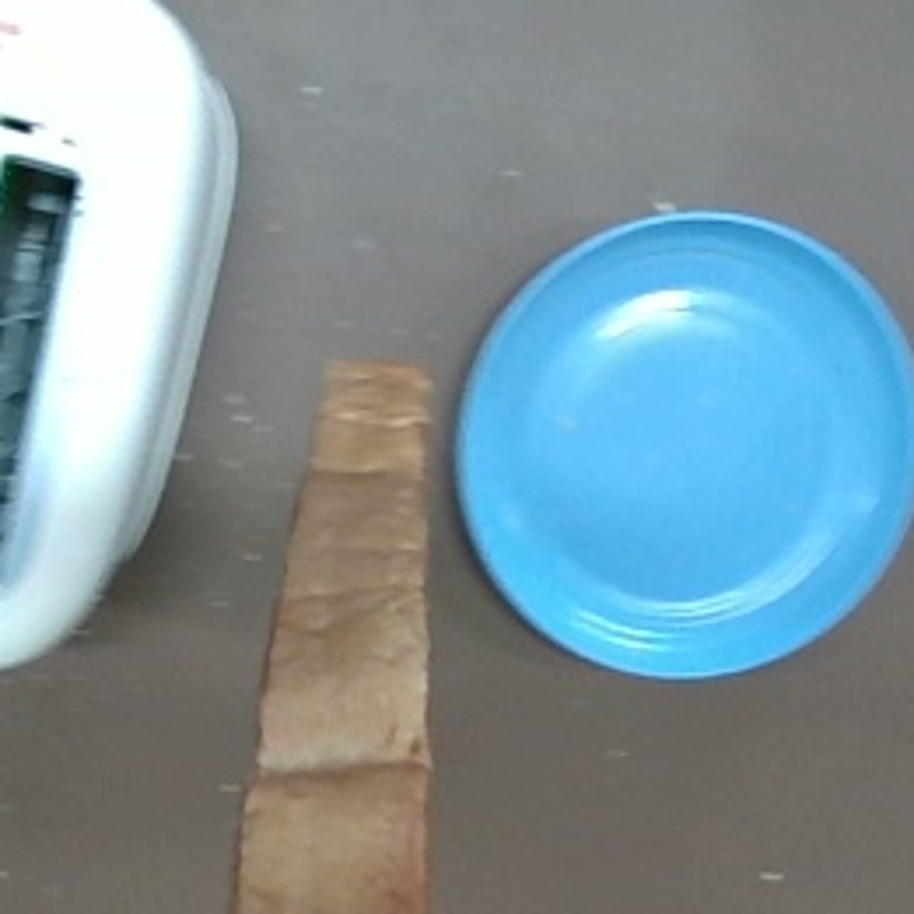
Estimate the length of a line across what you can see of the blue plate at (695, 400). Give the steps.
Actual size ~ 19.8 cm
Opposite edges: (689, 211), (689, 677)
Size in pixels = 677 - 211 = 466 px
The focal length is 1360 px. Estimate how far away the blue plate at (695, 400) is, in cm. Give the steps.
Depth = focal length * actual size / size in pixels = 1360 * 19.8 / 466 = 57.8 cm
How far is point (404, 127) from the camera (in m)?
0.558
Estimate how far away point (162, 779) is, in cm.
59.5
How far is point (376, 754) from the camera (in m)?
0.140
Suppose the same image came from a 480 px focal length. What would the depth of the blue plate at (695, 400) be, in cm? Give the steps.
Depth = focal length * actual size / size in pixels = 480 * 19.8 / 466 = 20.4 cm
